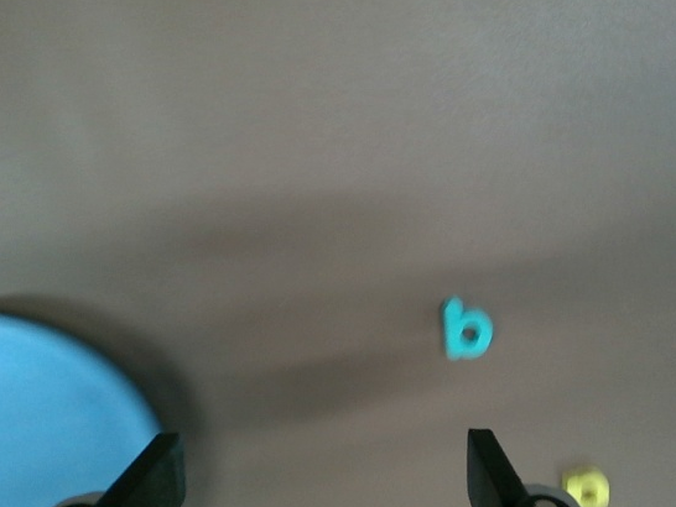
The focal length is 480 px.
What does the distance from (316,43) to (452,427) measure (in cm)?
22.8

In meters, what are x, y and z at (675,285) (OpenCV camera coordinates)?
(0.190, 0.018, 0.260)

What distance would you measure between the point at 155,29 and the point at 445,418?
264mm

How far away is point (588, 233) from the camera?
10.07 inches

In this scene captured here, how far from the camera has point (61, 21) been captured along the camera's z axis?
9.57 inches

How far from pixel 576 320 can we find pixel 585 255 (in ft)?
0.13

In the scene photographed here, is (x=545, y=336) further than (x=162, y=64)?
Yes

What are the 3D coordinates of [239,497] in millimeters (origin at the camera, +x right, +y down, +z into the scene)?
(-61, 153, 299)

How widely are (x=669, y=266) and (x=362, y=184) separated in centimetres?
17.7

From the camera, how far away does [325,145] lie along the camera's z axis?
251 millimetres

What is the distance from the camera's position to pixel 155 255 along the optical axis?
267mm

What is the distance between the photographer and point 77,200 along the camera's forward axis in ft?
0.86

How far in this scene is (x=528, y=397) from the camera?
27.8cm

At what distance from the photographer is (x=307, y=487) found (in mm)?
296

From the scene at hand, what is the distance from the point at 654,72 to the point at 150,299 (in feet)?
0.96

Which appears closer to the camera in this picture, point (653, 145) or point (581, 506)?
point (653, 145)

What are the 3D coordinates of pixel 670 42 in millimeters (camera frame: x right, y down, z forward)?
(168, -107, 234)

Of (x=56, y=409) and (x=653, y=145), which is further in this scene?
(x=56, y=409)

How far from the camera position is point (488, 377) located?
0.906 feet

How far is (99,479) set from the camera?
292 millimetres

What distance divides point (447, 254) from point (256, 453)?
0.545 ft
